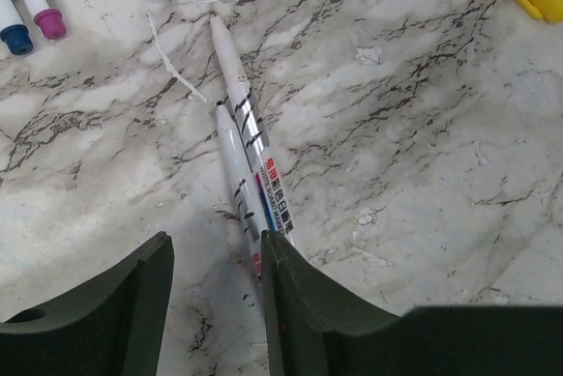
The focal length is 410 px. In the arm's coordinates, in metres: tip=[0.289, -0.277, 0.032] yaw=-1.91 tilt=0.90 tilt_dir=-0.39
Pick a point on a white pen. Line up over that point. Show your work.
White pen: pixel (5, 18)
Spot straight below the gripper: (214, 235)
Offset right in the picture ≈ -0.079 m
Offset up in the picture ≈ 0.082 m
Picture right, in the arm's axes = (cos(yaw), sin(yaw)) = (cos(-1.91), sin(-1.91)) = (-0.333, -0.943)
Picture up, in the arm's axes = (-sin(yaw), cos(yaw)) = (0.943, -0.333)
Move = offset right × picture right + offset up × picture up = -0.079 × (-0.333, -0.943) + 0.082 × (0.943, -0.333) = (0.104, 0.047) m
Goal = tip + move = (0.289, -0.277) + (0.104, 0.047) = (0.393, -0.230) m
Length of the move = √(0.104² + 0.047²) = 0.114 m
Lined up to begin with (within 0.02 m)? 0.114 ≥ 0.02, so no
